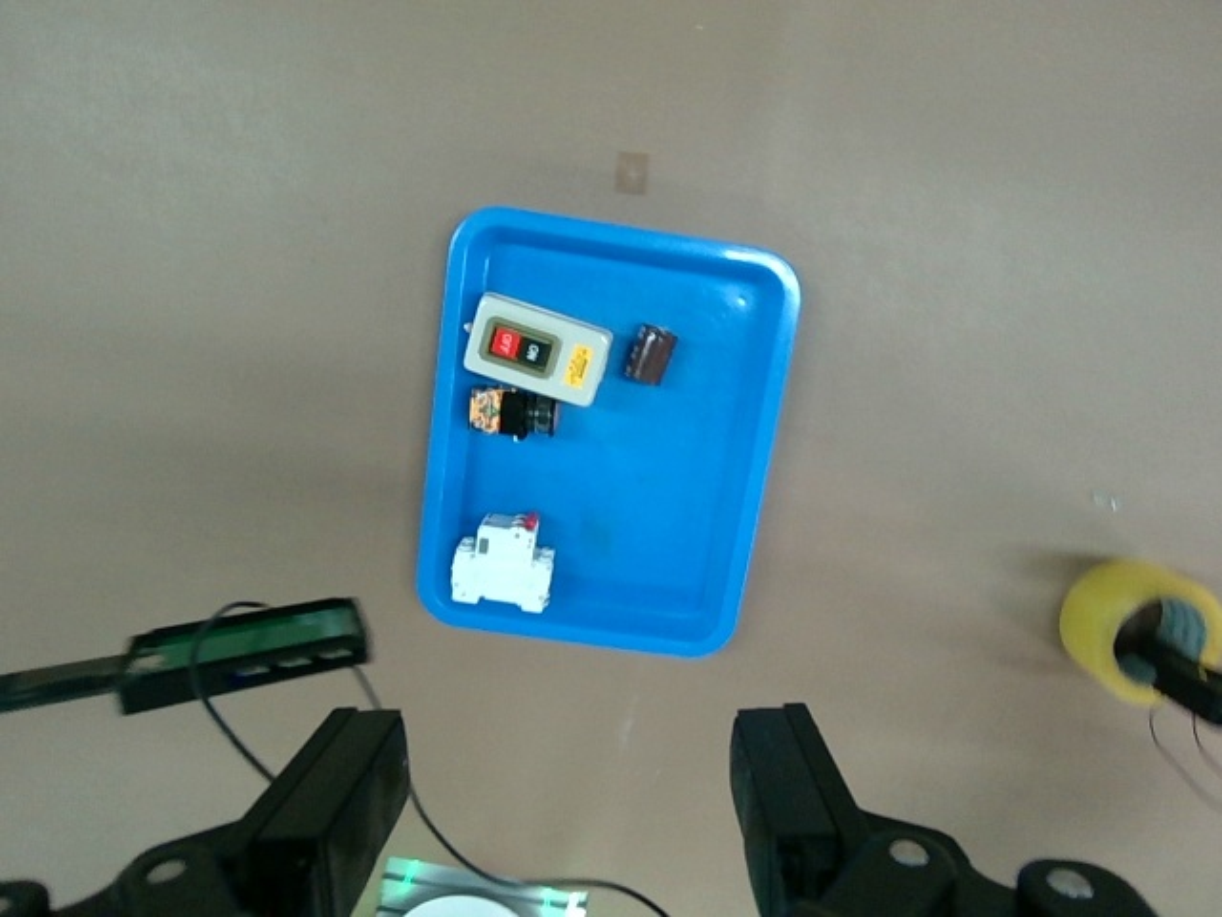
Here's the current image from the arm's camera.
- Moving sideways at a steady speed, the tape would exit the picture quickest by heading which way, right or left?
- Right.
- Would the tape mostly fit inside a crop of the image's right half?
- Yes.
